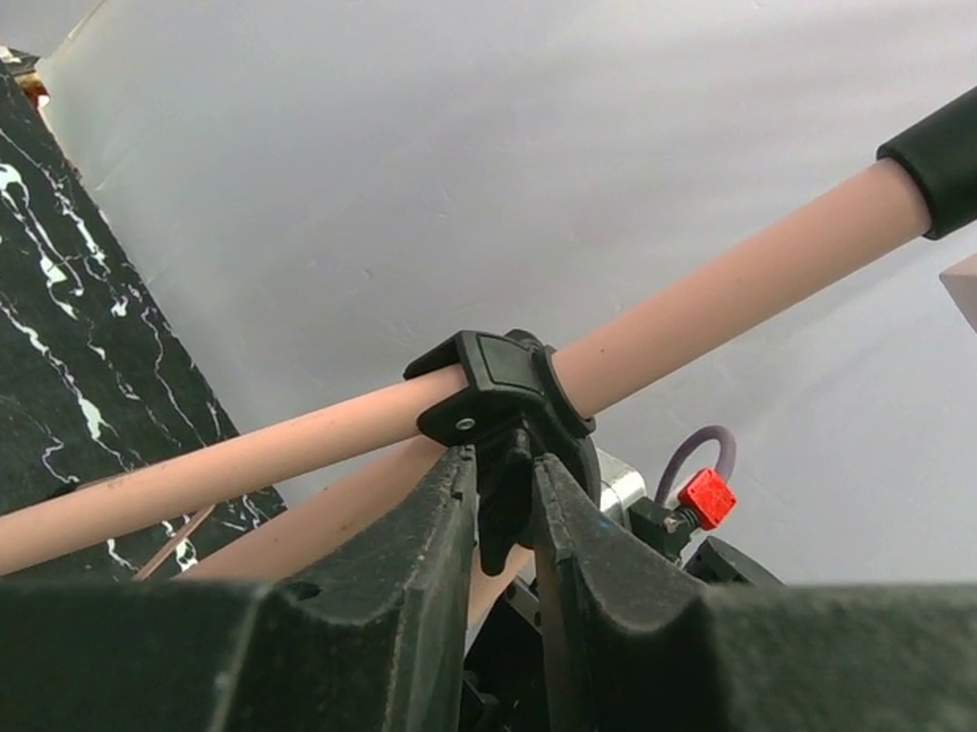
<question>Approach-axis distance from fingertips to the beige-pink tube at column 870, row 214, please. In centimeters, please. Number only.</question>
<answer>4.2</answer>
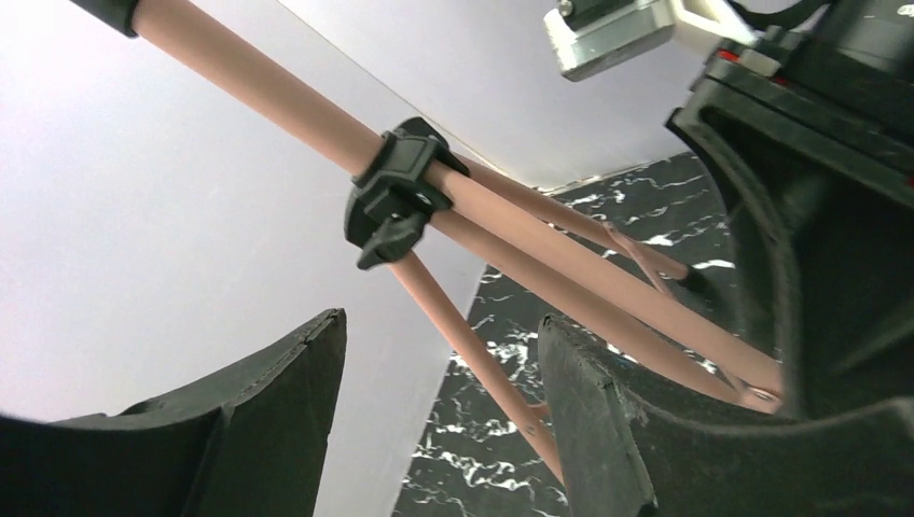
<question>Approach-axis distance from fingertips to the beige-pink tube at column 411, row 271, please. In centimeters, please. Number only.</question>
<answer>4.1</answer>
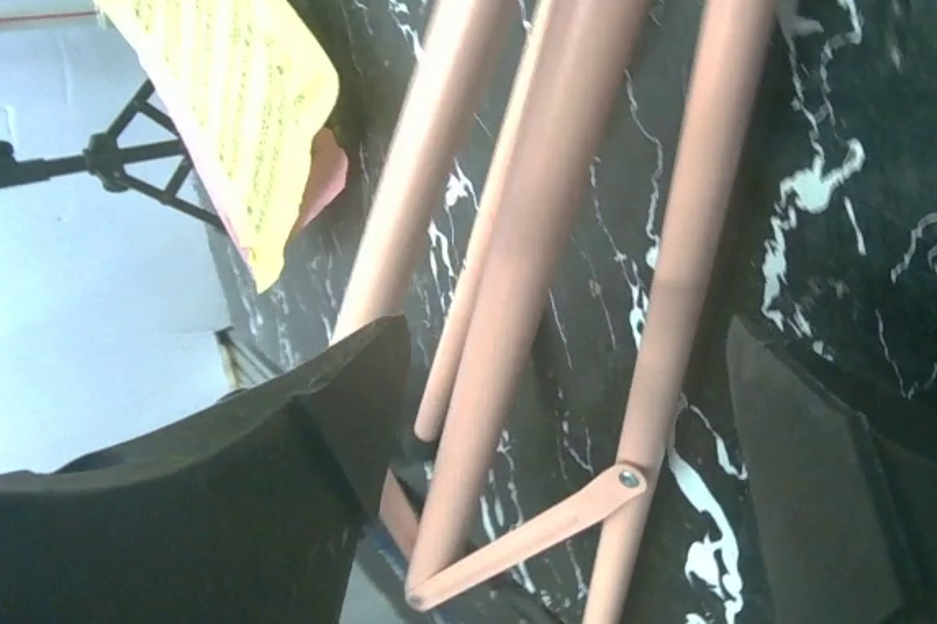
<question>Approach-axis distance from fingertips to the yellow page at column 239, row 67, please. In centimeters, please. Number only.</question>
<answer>23.5</answer>
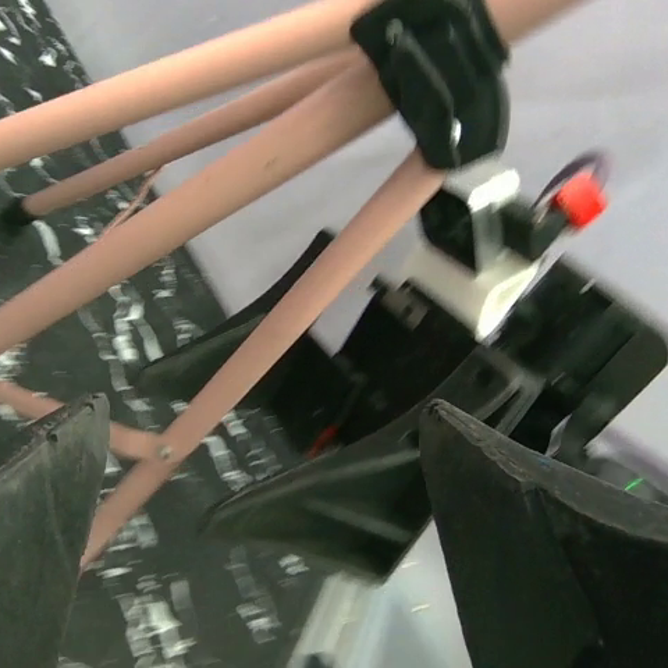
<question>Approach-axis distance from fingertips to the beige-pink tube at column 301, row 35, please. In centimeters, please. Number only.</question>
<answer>7.4</answer>
